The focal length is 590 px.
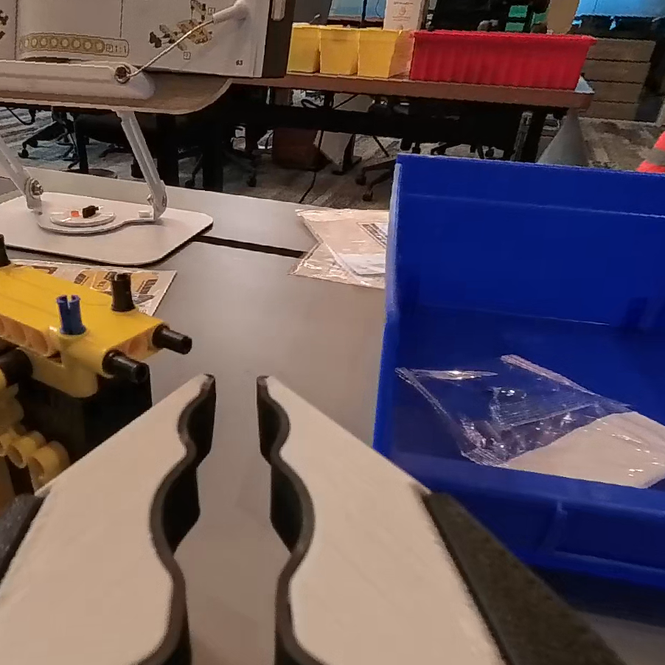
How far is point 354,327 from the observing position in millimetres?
435

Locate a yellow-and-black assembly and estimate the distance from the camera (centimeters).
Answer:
(42, 346), 13.2 centimeters

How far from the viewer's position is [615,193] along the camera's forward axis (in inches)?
17.60

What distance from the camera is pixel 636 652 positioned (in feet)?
0.701

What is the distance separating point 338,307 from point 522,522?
10.77 inches

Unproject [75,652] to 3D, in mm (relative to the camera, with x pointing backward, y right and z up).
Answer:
(-61, -30, -38)

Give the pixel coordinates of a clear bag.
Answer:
(532,422)

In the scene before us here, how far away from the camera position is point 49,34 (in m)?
0.435

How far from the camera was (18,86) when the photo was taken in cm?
44.1

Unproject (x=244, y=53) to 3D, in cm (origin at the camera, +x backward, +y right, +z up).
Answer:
(-44.3, -6.6, 18.5)

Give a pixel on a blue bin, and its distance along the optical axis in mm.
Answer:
(609, 545), 212 mm

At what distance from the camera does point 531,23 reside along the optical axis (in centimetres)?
205.0

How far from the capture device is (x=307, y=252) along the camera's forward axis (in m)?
0.568

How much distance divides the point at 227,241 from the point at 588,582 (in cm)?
43.8

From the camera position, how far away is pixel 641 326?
0.472m
